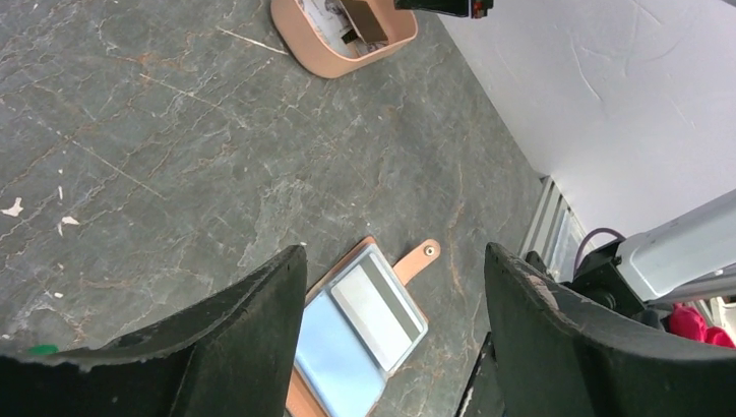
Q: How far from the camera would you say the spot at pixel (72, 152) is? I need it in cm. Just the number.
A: 27.6
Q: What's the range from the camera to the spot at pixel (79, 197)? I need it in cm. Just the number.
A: 27.1
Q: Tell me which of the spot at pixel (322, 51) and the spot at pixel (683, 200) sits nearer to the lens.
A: spot at pixel (322, 51)
